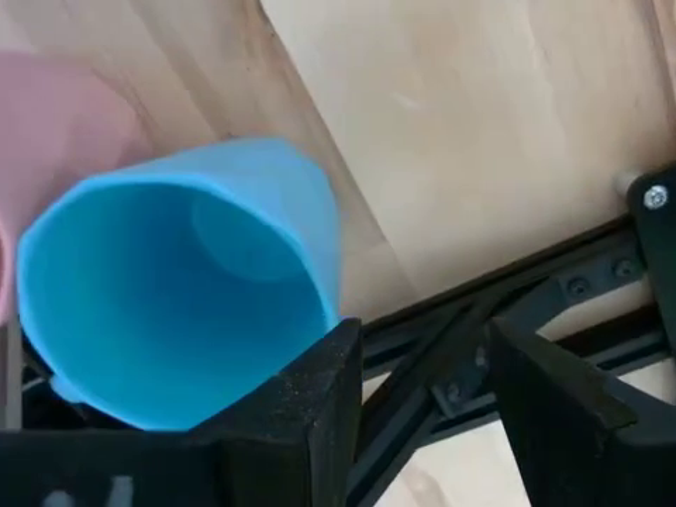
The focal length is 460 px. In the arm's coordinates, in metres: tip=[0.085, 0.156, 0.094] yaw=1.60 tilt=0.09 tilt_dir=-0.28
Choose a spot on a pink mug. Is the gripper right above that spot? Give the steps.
Pink mug: at (40, 126)
Going straight down, the gripper lands at: (417, 195)
Error right in the picture ≈ -0.119 m
Error up in the picture ≈ 0.039 m
Picture right, in the arm's axes = (cos(yaw), sin(yaw)) = (cos(1.60), sin(1.60)) = (-0.029, 1.000)
Picture up, in the arm's axes = (-sin(yaw), cos(yaw)) = (-1.000, -0.029)
Move = error right · picture right + error up · picture up = -0.119 · (-0.029, 1.000) + 0.039 · (-1.000, -0.029) = (-0.036, -0.120) m
New position = tip + move = (0.085, 0.156) + (-0.036, -0.120) = (0.049, 0.036) m
Length of the move = √((-0.036)² + (-0.120)²) = 0.125 m
Lined up (within 0.02 m)? 0.125 ≥ 0.02, so no
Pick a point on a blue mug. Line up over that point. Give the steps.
Blue mug: at (180, 259)
Going straight down, the gripper lands at: (417, 195)
Error right in the picture ≈ -0.106 m
Error up in the picture ≈ -0.026 m
Picture right, in the arm's axes = (cos(yaw), sin(yaw)) = (cos(1.60), sin(1.60)) = (-0.029, 1.000)
Picture up, in the arm's axes = (-sin(yaw), cos(yaw)) = (-1.000, -0.029)
Move = error right · picture right + error up · picture up = -0.106 · (-0.029, 1.000) + (-0.026) · (-1.000, -0.029) = (0.029, -0.105) m
New position = tip + move = (0.085, 0.156) + (0.029, -0.105) = (0.114, 0.051) m
Length of the move = √(0.029² + (-0.105)²) = 0.109 m
Lined up before moving (within 0.02 m)? 0.109 ≥ 0.02, so no
